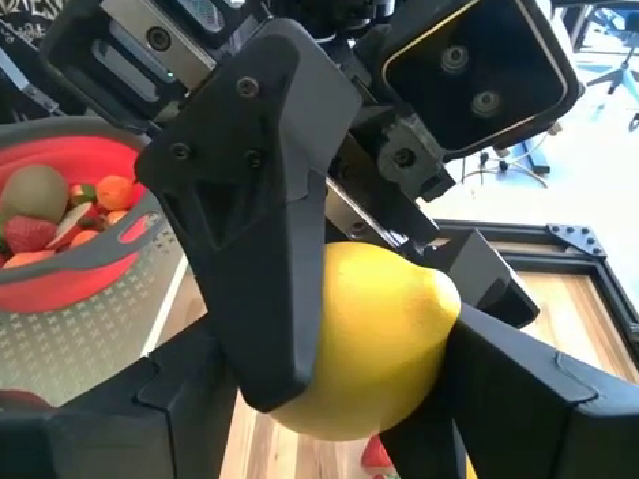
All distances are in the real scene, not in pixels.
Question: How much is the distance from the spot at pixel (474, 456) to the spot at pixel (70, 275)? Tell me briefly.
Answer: Looks like 0.299 meters.

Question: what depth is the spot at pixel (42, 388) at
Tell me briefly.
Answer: I'd say 0.293 meters.

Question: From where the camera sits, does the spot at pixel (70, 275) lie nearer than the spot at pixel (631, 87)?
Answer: Yes

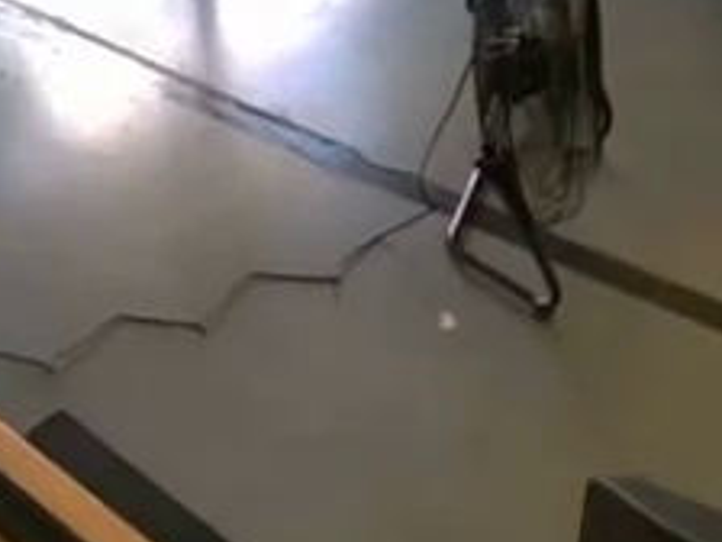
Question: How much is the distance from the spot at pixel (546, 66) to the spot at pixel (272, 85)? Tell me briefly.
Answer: Looks like 0.862 meters.

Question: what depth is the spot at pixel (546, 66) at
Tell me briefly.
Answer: I'd say 1.879 meters.

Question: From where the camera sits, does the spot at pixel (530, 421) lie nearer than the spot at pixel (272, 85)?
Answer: Yes

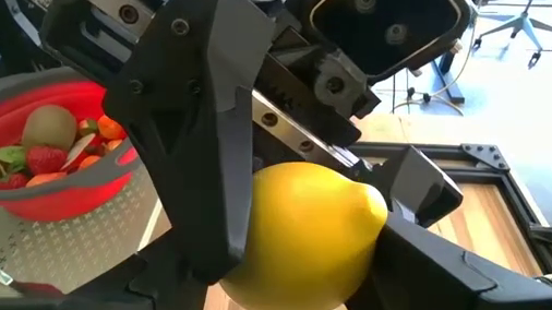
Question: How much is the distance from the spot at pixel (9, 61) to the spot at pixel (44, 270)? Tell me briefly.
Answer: Looks like 0.338 meters.

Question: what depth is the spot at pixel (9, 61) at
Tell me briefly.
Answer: I'd say 0.478 meters.

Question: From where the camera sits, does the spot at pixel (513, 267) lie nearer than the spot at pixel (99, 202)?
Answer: No

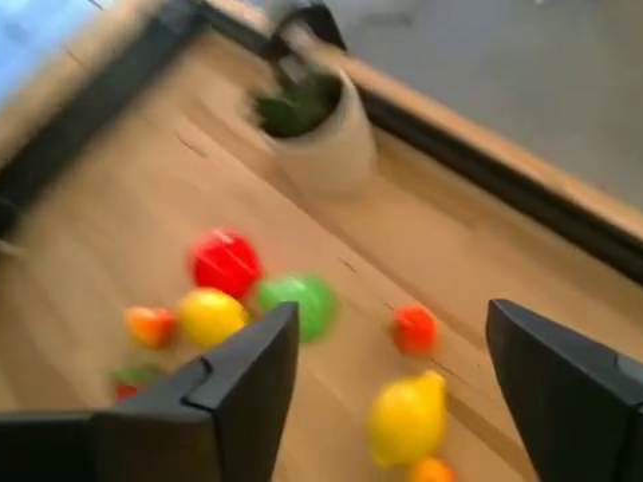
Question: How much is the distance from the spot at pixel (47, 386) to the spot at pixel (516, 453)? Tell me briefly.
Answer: Looks like 0.371 meters.

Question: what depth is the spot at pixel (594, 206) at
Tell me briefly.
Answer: I'd say 0.269 meters.

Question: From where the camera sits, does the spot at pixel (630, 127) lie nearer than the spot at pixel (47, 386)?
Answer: No

